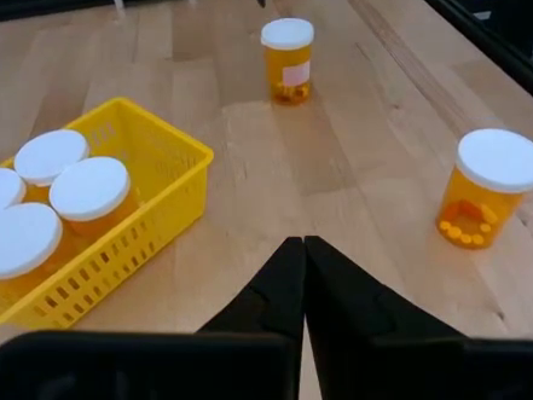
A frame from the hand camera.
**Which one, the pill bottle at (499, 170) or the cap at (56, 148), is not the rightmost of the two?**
the cap

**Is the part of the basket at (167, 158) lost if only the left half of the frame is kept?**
no

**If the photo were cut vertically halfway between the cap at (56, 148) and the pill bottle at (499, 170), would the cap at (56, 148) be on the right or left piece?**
left

